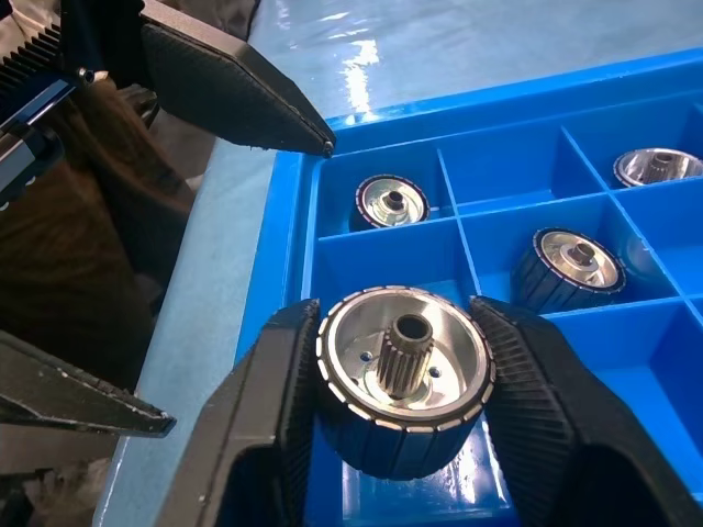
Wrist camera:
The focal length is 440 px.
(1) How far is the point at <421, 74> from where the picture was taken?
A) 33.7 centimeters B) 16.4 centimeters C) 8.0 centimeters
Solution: A)
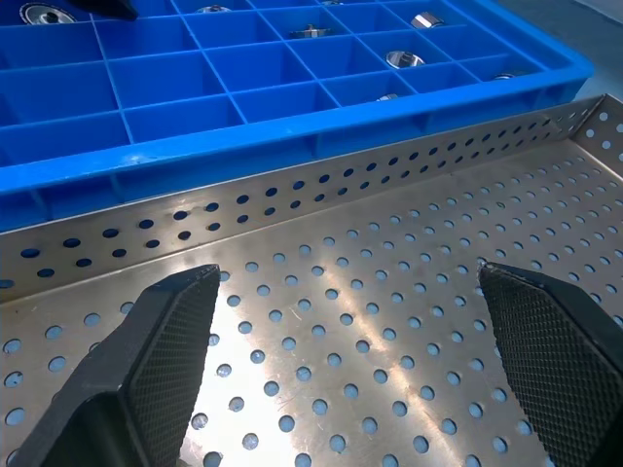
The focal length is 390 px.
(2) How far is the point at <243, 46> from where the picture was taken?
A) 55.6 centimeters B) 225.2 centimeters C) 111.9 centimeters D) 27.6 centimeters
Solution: D)
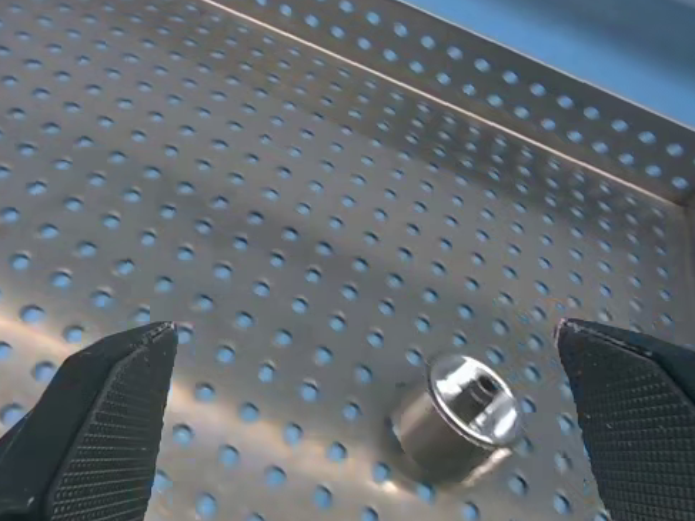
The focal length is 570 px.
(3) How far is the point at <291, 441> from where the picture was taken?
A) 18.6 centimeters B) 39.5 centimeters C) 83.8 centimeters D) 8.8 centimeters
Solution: A)
